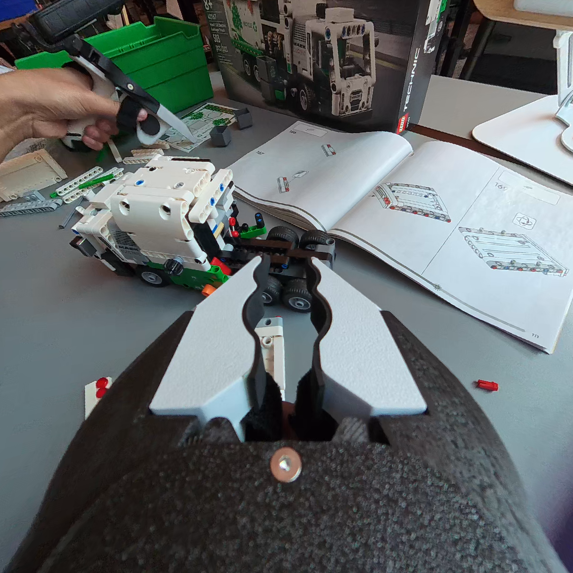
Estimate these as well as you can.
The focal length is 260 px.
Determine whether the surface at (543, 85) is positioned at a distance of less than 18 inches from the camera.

no

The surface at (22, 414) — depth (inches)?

7.9

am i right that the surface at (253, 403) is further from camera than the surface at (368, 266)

no

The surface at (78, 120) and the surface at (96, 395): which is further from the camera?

surface at (78, 120)

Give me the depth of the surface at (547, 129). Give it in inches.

11.9

